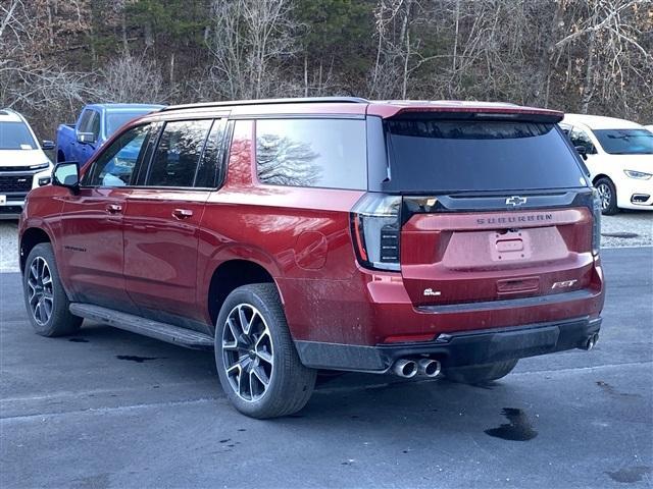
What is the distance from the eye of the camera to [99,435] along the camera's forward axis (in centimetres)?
551

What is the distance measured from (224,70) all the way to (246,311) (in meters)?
24.4

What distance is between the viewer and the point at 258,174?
5.89 m

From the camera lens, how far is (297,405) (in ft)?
18.7

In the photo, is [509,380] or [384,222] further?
[509,380]

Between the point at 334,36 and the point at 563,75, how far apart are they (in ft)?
25.1

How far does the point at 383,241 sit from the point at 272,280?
0.96 m

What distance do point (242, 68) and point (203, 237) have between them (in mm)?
23614

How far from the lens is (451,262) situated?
5141 millimetres

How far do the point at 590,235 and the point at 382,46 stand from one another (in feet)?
90.9

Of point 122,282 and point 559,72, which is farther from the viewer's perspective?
point 559,72

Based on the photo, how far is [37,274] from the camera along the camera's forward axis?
8.10 metres

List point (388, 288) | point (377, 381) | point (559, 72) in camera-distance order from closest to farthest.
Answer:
point (388, 288), point (377, 381), point (559, 72)

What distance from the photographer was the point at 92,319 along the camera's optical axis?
7.24 m

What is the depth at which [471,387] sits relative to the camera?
6.75 m

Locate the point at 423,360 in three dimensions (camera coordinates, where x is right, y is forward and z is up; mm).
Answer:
(516, 5137, -613)

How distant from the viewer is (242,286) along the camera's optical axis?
5887 mm

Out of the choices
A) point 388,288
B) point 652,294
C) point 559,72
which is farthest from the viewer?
point 559,72

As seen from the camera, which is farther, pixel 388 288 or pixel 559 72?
pixel 559 72

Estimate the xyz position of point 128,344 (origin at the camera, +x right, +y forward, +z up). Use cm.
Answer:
(-162, 790, -82)

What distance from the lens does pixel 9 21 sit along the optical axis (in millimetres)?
26969

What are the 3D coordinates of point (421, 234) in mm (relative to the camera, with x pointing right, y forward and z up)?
(498, 5062, 51)

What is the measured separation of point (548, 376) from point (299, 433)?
2318 mm
